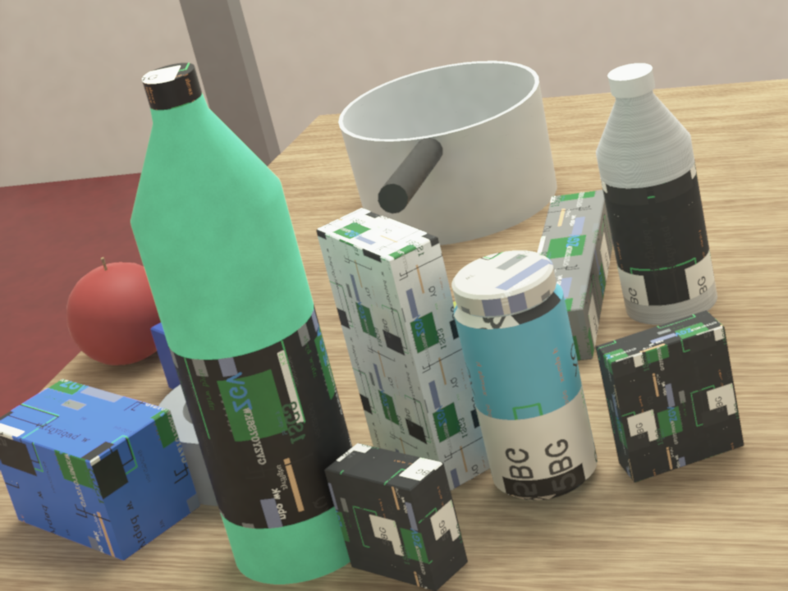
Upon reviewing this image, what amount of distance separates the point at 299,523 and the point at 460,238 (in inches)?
18.28

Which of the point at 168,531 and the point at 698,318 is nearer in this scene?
the point at 698,318

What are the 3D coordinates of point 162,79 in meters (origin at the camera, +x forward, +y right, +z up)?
(1.009, -0.126, 0.118)

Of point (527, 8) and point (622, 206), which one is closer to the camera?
point (622, 206)

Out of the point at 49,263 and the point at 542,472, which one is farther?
the point at 49,263

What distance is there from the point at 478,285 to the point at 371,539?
0.161 m

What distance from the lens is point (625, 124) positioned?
125.0 cm

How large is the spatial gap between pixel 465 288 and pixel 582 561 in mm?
171

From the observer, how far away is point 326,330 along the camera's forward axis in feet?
4.633

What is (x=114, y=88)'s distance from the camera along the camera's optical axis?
4.475 metres

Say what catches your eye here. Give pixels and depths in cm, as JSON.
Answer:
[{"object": "box", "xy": [404, 341], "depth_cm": 112.0}]

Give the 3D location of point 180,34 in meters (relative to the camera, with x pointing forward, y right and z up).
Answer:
(4.354, -0.502, 0.614)

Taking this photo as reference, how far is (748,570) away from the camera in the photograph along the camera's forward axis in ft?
3.334

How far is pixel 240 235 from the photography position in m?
1.016

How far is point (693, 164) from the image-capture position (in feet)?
4.157

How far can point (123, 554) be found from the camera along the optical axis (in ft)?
3.845

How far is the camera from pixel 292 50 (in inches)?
168.85

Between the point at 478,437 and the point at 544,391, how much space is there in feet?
0.283
